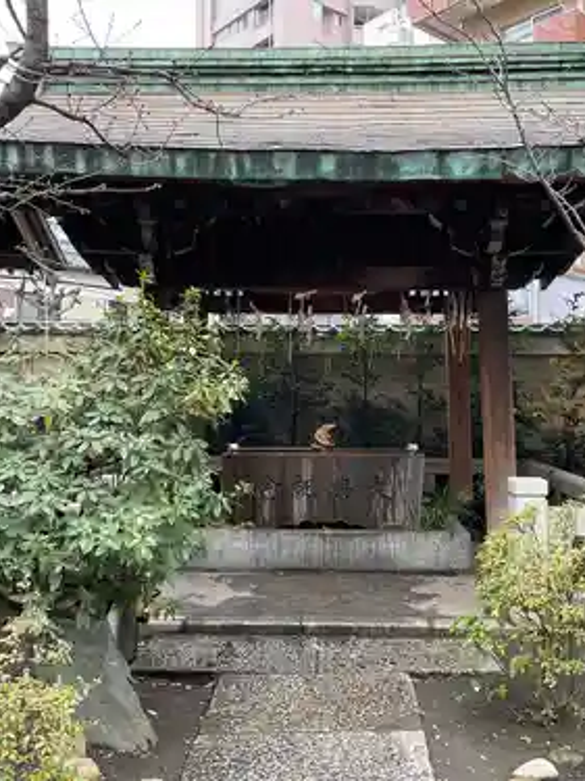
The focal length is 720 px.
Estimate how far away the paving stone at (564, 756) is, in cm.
334.4
